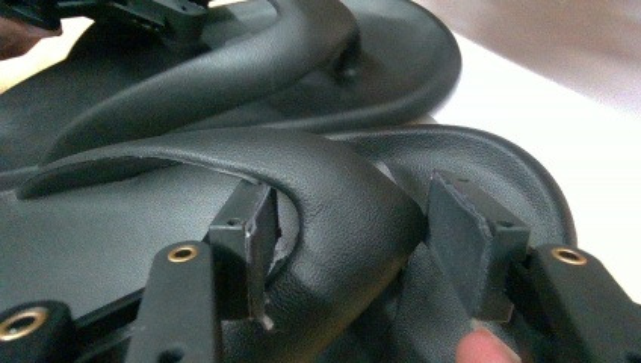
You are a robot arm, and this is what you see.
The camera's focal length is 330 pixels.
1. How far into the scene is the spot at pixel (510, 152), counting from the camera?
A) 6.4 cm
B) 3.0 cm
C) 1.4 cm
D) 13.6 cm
D
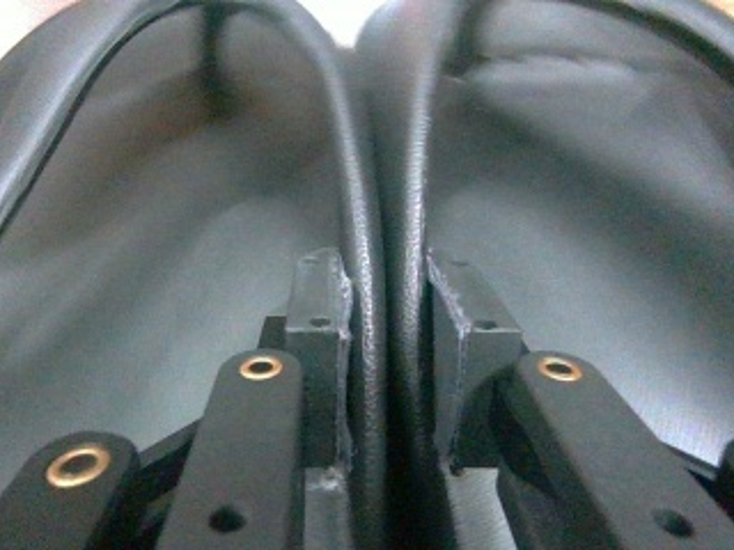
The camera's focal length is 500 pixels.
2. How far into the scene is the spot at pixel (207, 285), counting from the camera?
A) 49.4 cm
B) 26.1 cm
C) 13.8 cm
C
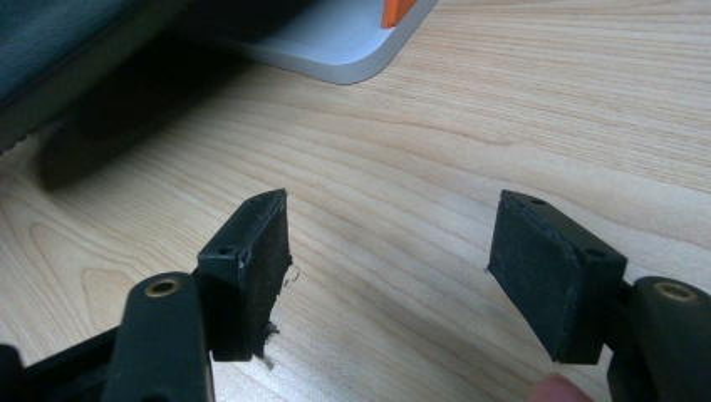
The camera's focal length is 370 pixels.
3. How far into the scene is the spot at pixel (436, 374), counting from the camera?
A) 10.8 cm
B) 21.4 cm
A
